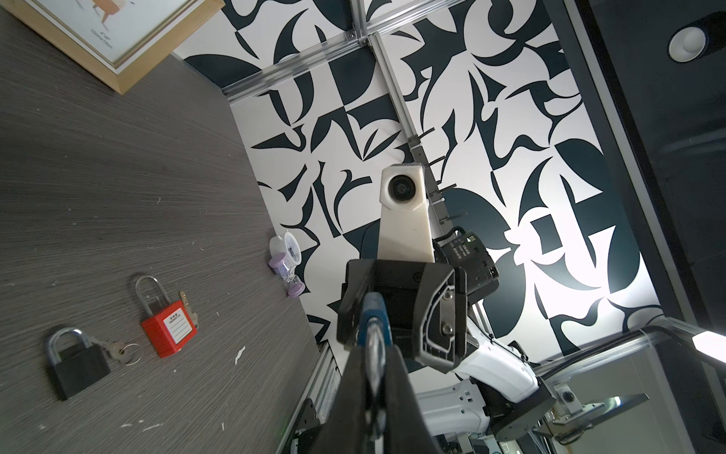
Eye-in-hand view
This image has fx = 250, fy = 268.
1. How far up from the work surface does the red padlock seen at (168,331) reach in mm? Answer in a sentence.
Its top is 20 millimetres up.
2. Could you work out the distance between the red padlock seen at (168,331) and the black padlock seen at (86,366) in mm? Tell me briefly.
~70 millimetres
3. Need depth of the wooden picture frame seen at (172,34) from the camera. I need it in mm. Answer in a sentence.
It's roughly 354 millimetres from the lens.
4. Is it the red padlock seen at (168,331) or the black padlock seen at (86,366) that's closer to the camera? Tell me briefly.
Looks like the black padlock.
